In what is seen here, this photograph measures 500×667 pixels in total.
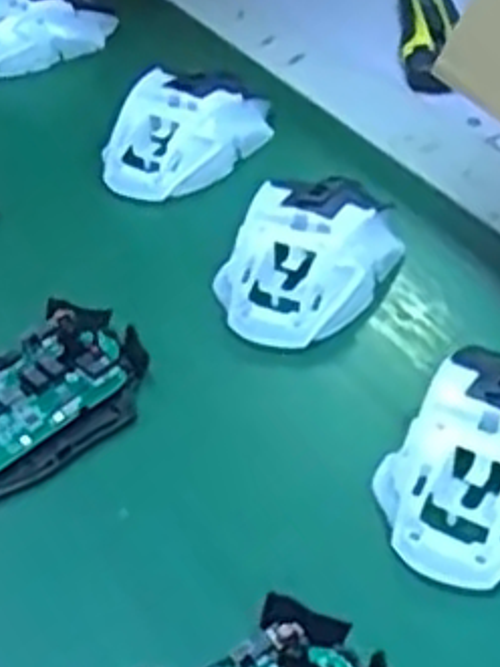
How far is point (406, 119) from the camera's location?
2.161 ft

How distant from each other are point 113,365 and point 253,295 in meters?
0.072

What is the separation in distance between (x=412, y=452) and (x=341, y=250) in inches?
4.53

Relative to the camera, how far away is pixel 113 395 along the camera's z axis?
489 mm

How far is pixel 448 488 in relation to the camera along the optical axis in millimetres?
437

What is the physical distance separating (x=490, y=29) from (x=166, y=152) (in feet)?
0.586

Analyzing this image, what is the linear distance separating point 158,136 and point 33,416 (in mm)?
196

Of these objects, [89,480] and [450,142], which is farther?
[450,142]

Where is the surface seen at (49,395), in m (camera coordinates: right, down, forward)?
(-0.082, 0.026, 0.482)

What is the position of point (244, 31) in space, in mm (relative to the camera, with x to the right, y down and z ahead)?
(-3, -190, 733)

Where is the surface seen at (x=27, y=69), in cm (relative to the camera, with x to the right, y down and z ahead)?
(-13.6, -16.2, 70.5)

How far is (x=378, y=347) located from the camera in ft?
1.725

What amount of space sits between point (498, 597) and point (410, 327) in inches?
5.73

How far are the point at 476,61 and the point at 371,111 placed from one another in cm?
15.9

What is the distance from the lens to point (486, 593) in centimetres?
42.3

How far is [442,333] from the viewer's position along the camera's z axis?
0.535m

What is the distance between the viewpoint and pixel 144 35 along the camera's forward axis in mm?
738

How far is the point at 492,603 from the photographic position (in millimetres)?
422

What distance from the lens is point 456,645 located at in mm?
410
